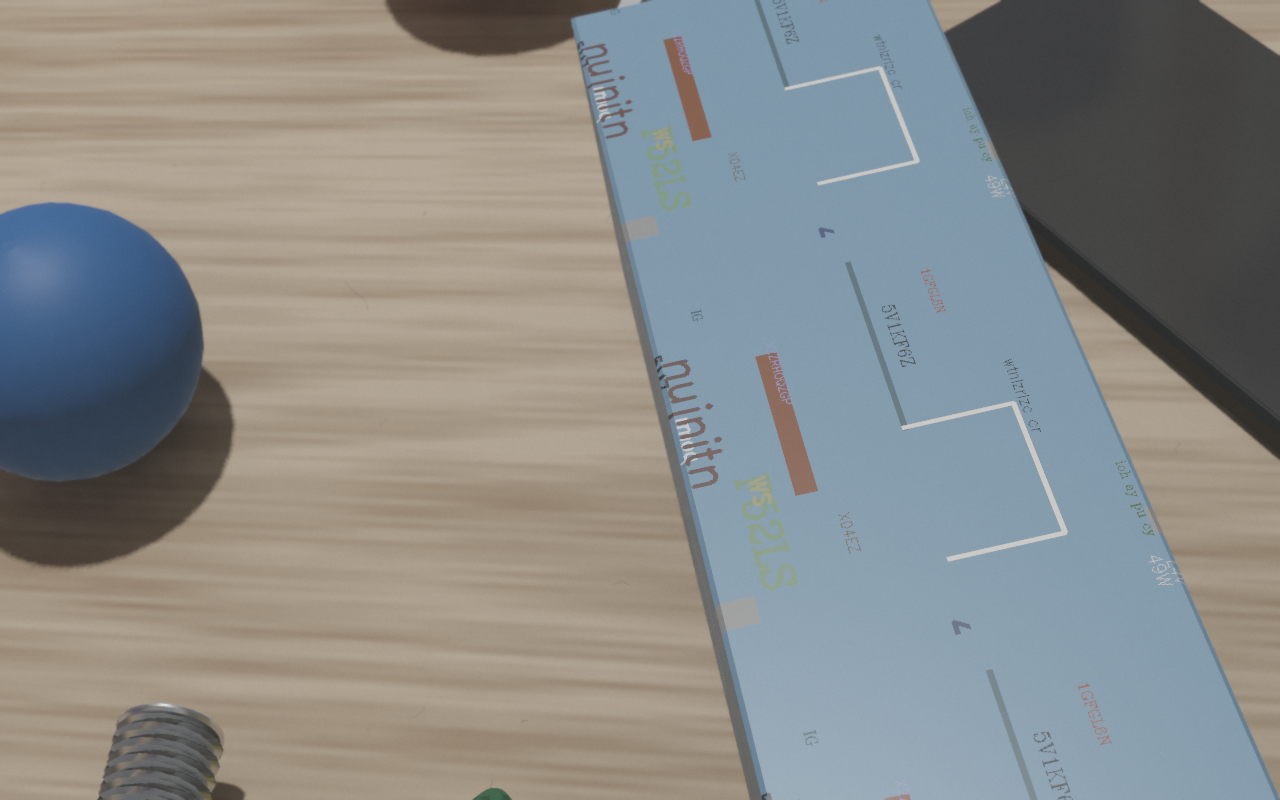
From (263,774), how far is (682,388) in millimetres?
116

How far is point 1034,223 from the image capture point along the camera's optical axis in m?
0.423

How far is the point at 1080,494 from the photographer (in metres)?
0.296

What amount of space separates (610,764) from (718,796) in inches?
0.82

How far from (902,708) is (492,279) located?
0.634ft

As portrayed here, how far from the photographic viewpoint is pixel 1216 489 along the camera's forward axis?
382mm

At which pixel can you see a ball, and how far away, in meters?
(90,342), 0.384 meters

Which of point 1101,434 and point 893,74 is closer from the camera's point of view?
point 1101,434

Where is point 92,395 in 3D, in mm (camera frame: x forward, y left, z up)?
(386, 106, 1)

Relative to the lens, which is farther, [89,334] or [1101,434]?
[89,334]

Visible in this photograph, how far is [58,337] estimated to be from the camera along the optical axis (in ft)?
1.253

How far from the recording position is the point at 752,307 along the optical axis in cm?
32.9

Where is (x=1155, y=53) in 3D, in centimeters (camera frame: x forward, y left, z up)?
(45.0, -11.6, 7.8)

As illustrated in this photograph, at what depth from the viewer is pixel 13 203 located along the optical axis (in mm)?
482

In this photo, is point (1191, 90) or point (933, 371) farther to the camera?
point (1191, 90)

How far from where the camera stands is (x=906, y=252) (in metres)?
0.332

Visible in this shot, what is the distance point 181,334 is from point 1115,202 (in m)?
0.195

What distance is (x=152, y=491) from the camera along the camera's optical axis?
1.371 ft
